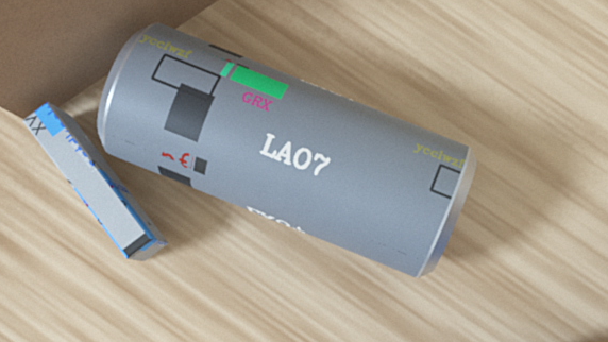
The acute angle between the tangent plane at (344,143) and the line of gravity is 76 degrees.
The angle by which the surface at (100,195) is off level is 0 degrees.
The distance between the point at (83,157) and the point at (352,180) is 0.104 m.
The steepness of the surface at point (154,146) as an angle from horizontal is 45 degrees.
